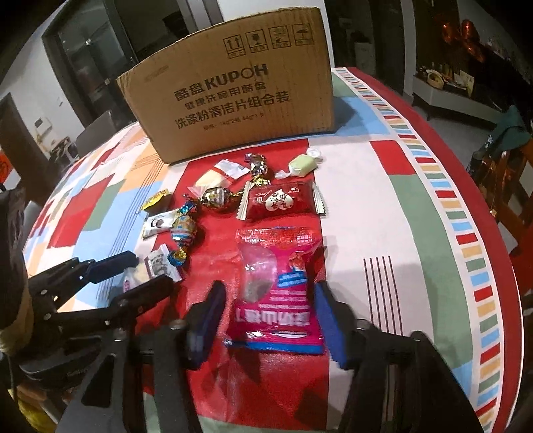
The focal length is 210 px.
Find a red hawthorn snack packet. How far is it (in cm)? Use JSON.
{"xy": [262, 202], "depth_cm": 15.6}
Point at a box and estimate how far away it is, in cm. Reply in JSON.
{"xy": [243, 80], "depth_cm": 16.4}
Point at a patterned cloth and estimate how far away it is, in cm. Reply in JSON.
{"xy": [413, 254], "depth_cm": 12.0}
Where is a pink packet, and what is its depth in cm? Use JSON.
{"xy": [272, 316], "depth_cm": 10.4}
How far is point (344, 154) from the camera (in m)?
0.193
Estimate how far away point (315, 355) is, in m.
0.102
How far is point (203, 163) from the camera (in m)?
0.239
